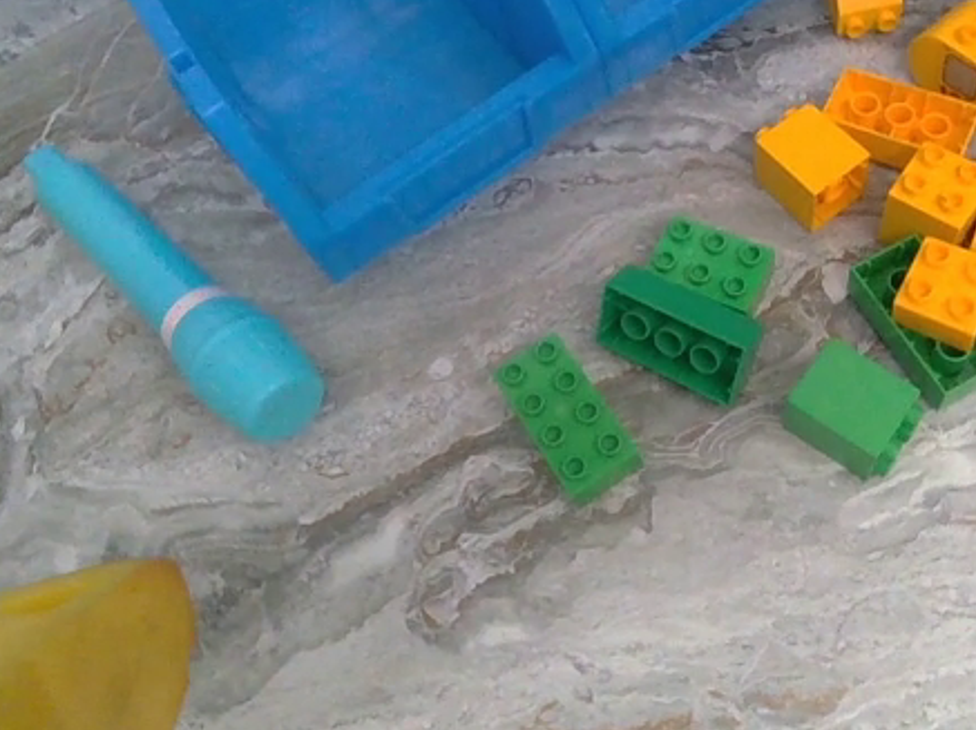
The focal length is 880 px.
Input: Which way must the orange-yellow brick at (811, 164) move to be centred horizontally in the photo, right or left?
Output: left
Input: Is the orange-yellow brick at (811, 164) too broad to fit between fingers with a 8 cm opening?
Output: no
